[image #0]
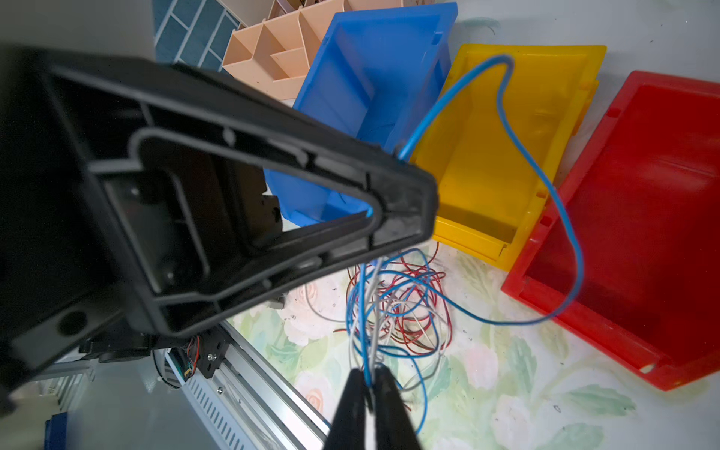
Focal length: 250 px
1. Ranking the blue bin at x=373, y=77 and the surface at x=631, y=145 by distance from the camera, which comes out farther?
The blue bin at x=373, y=77, it's more distant.
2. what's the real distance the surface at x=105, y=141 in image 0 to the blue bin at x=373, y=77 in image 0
It's about 36.3 centimeters.
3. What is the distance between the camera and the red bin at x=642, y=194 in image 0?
Close to 23.0 centimeters.
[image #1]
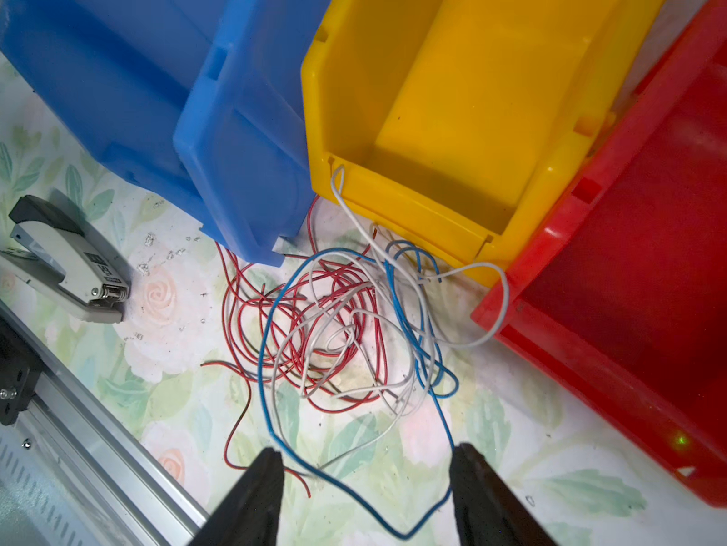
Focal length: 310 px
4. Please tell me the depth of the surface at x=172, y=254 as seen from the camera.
Its depth is about 25.6 centimeters.
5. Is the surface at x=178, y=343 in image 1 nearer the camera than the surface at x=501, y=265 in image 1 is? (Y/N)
N
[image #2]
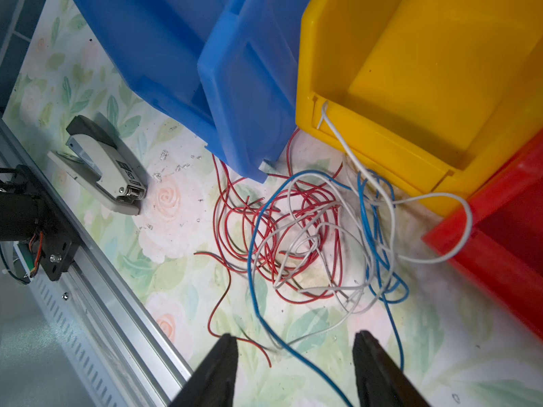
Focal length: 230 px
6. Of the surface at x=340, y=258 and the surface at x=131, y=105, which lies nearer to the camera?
The surface at x=340, y=258 is nearer.
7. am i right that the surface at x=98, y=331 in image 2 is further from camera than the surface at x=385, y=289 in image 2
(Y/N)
Y
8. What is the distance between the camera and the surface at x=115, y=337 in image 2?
About 28.3 centimeters.
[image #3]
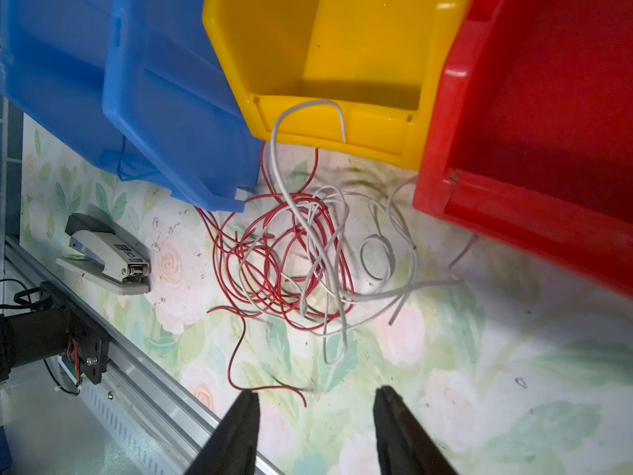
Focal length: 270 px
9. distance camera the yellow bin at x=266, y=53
The yellow bin at x=266, y=53 sits about 16.3 centimeters away.
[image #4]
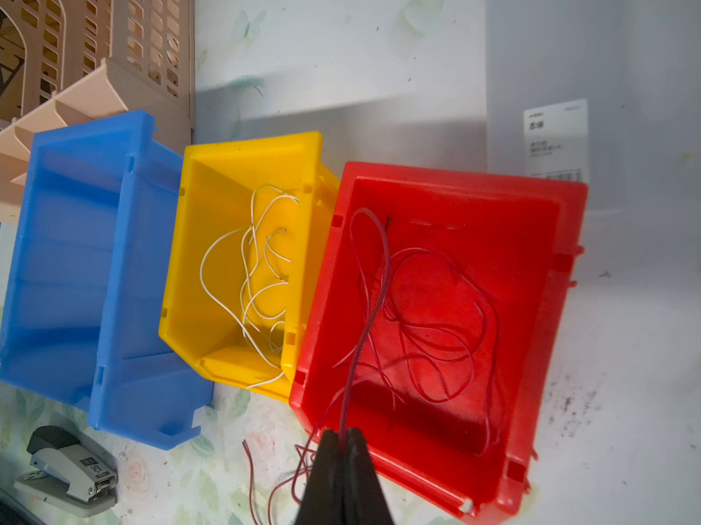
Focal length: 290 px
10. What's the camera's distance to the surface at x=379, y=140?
Somewhere near 26.3 centimeters.
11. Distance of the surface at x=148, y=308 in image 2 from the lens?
Its depth is about 26.4 centimeters.
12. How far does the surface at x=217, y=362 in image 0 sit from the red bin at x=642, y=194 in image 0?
Looks like 56.1 centimeters.
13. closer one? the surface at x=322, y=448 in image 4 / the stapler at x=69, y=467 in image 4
Closer: the surface at x=322, y=448 in image 4
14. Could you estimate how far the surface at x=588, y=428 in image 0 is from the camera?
21.1 centimeters.
